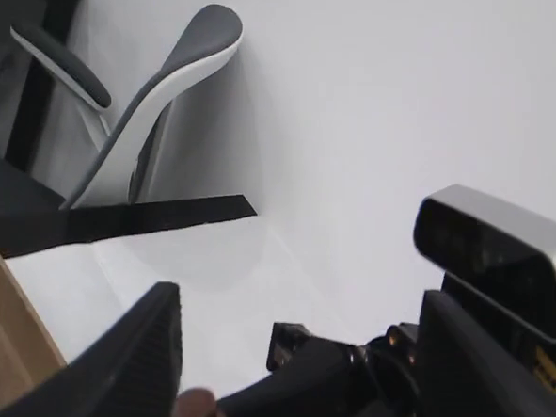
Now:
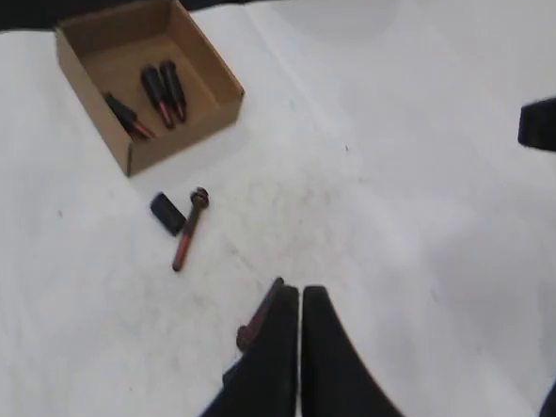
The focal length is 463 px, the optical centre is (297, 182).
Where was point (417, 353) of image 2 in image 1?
out of view
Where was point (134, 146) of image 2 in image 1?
out of view
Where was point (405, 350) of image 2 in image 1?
out of view
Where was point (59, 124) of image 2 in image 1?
out of view
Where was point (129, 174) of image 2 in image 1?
out of view
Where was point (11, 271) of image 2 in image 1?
out of view
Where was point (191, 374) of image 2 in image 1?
out of view
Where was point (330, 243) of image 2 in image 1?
out of view
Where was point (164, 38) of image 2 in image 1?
out of view
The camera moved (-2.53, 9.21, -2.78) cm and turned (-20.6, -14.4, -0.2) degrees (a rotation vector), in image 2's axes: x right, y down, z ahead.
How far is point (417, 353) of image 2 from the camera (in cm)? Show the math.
Same point in image 1: out of view, so can't triangulate
Depth ≈ 39.9 cm
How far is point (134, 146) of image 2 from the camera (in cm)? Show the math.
Same point in image 1: out of view, so can't triangulate
Depth ≈ 37.1 cm
